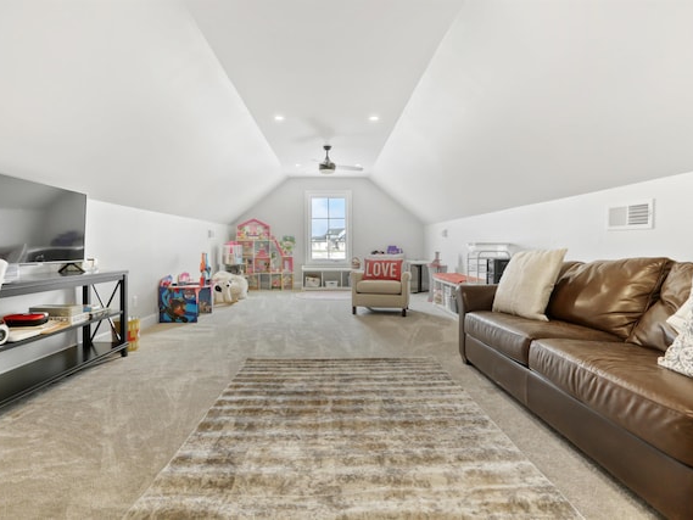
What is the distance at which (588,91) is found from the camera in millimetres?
2250

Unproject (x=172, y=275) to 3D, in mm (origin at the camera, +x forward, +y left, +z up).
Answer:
(4979, 2507, -225)

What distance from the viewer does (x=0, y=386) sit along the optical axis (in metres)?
2.06

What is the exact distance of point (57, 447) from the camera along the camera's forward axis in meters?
1.63

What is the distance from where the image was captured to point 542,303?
255cm

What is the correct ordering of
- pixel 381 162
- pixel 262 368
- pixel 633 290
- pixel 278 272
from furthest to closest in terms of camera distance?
pixel 278 272 → pixel 381 162 → pixel 262 368 → pixel 633 290

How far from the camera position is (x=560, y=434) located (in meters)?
1.81

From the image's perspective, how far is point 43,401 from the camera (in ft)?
6.98

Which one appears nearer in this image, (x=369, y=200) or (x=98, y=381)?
(x=98, y=381)

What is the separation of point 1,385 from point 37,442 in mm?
738

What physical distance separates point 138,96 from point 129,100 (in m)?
0.07

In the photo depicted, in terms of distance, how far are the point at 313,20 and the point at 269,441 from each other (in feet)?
8.57

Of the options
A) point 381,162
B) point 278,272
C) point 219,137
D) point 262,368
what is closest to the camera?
point 262,368

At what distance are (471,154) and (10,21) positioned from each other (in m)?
3.72

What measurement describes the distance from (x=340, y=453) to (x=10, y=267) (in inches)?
93.2

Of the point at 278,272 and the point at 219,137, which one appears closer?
the point at 219,137

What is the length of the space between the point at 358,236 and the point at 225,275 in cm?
326

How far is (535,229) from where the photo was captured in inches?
155

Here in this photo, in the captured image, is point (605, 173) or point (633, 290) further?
point (605, 173)

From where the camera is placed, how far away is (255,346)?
338 centimetres

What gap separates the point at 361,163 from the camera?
22.0 ft

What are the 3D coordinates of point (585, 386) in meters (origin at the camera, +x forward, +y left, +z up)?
(1.56, -1.03, -0.55)

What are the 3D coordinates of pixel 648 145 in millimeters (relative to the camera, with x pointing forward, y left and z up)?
(2331, -1934, 736)
